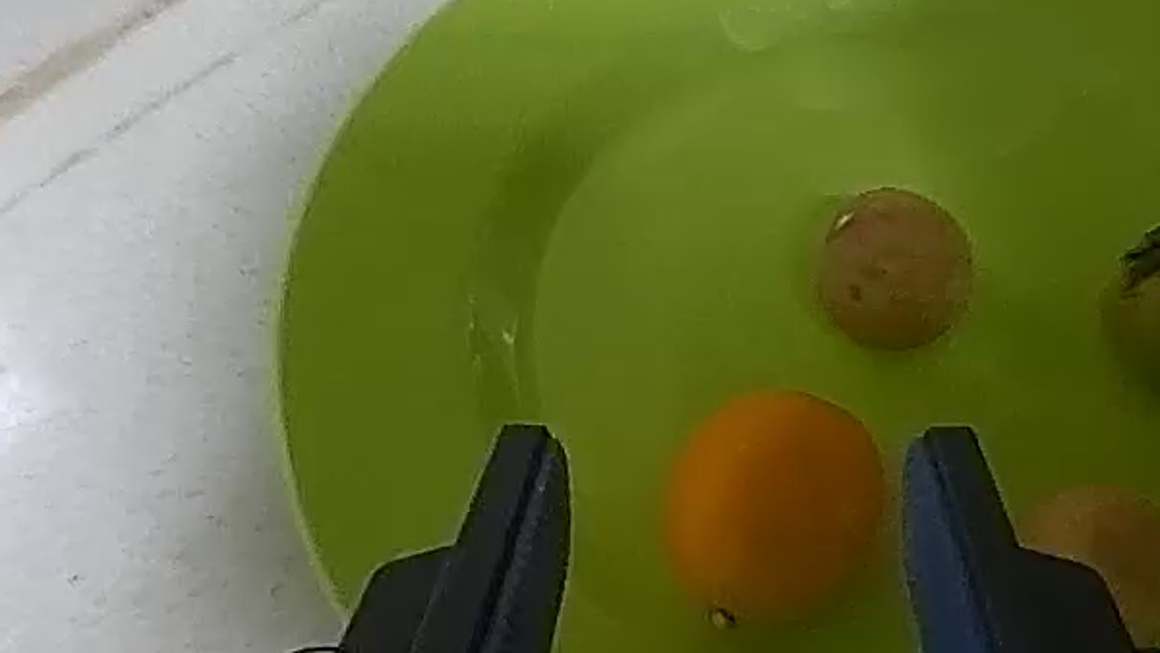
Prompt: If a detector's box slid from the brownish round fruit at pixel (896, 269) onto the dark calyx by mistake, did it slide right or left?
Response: Right

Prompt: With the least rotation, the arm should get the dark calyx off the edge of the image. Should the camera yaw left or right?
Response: Left

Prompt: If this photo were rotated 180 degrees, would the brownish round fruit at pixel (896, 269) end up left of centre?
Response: Yes

